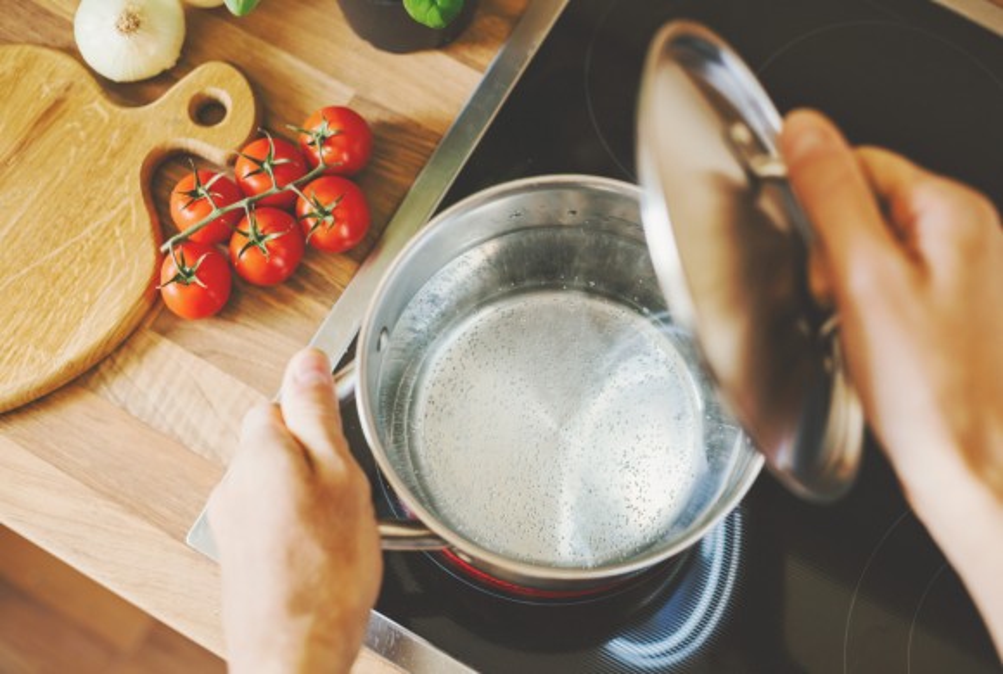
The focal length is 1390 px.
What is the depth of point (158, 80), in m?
0.791
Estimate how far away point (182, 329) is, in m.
0.747
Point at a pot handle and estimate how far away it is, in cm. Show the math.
Location: (391, 527)
Edge pixels: (338, 370), (415, 550)
Size in pixels = √((415 - 338)² + (550 - 370)²) = 196 px
Actual size ≈ 8.6 cm
Depth = focal length · actual size / size in pixels = 1390 · 8.6 / 196 = 61.0 cm
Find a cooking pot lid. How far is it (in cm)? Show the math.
Location: (741, 258)
Edge pixels: (668, 26), (820, 496)
Size in pixels = √((820 - 668)² + (496 - 26)²) = 494 px
Actual size ≈ 20.1 cm
Depth = focal length · actual size / size in pixels = 1390 · 20.1 / 494 = 56.6 cm
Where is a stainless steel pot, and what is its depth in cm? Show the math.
Location: (543, 391)
Edge pixels: (453, 208), (630, 574)
Size in pixels = √((630 - 453)² + (574 - 208)²) = 407 px
Actual size ≈ 21.9 cm
Depth = focal length · actual size / size in pixels = 1390 · 21.9 / 407 = 74.8 cm
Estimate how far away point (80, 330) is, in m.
0.731
